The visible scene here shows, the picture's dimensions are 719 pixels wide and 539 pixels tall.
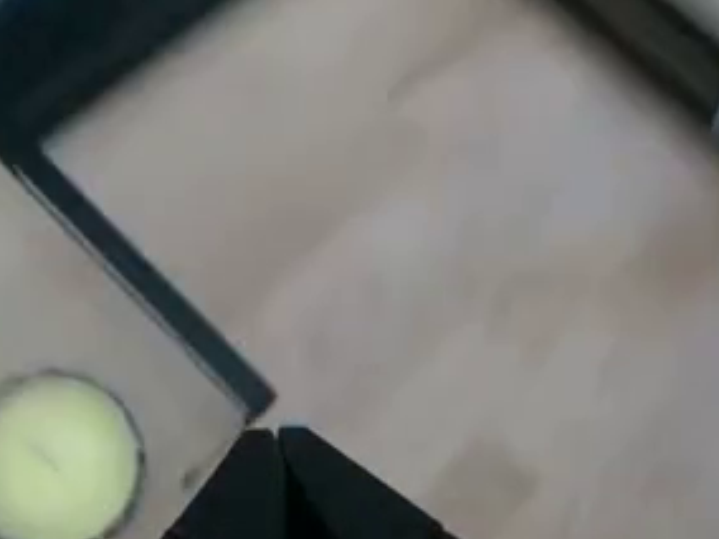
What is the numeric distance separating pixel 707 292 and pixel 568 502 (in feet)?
0.577

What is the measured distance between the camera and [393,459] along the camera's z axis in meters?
0.464

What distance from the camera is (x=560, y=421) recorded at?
506mm

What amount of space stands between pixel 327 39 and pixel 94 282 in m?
0.314

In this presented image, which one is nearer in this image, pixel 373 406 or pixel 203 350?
pixel 203 350

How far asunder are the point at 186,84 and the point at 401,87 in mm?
143

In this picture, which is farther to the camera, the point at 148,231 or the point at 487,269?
the point at 487,269

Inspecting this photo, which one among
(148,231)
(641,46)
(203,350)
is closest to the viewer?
(203,350)

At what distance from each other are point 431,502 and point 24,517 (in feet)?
0.910

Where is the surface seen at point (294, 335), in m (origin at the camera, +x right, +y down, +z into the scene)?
(-0.038, 0.038, 0.472)

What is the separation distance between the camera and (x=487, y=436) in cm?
48.8

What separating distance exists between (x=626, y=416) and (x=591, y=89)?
22.7 cm

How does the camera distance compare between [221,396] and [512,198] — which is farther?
[512,198]

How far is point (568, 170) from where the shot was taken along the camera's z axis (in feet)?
1.893

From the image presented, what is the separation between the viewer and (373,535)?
74 millimetres

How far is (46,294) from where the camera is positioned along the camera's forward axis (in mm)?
286

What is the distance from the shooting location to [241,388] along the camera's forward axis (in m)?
0.271

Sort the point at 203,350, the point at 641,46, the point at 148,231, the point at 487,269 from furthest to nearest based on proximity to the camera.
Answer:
the point at 641,46
the point at 487,269
the point at 148,231
the point at 203,350

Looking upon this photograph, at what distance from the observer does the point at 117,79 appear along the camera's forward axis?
493 mm

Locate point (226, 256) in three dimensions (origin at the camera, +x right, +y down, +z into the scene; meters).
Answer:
(-0.078, -0.007, 0.475)

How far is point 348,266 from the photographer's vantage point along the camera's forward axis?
1.639 ft

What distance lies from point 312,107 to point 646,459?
0.954 ft

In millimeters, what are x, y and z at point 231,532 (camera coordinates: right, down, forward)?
(-12, 24, 72)
